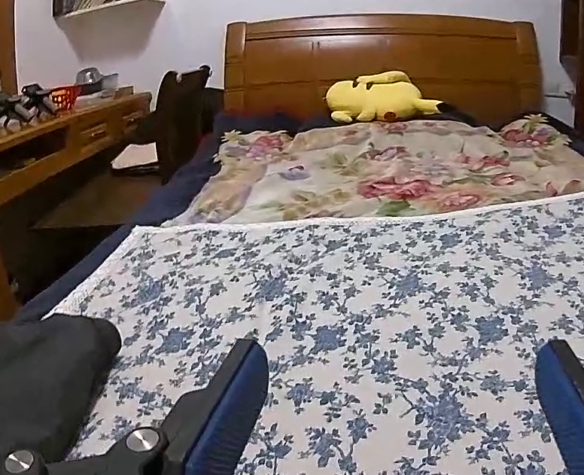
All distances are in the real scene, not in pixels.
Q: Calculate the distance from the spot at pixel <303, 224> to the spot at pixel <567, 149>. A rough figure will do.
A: 1.1 m.
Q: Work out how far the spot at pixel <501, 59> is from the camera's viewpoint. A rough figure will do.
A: 1.8 m.
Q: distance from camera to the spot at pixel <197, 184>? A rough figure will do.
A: 1.3 m.
